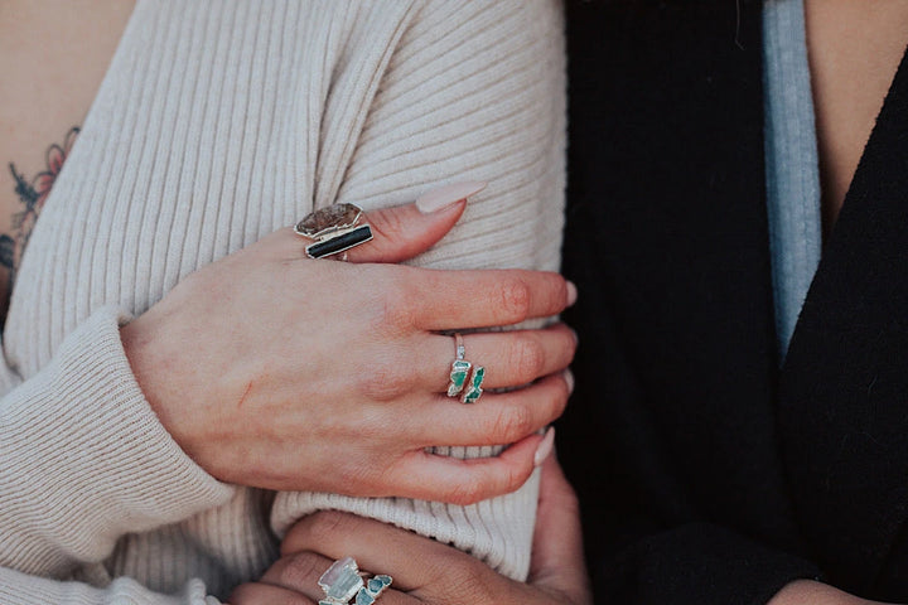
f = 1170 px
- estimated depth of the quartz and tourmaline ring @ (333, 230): 39.4 cm
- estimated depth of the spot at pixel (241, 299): 38.9 cm
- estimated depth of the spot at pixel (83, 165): 41.6 cm
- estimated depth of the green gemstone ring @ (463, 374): 39.9 cm
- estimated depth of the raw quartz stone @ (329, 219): 39.4 cm
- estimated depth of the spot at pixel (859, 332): 38.9 cm
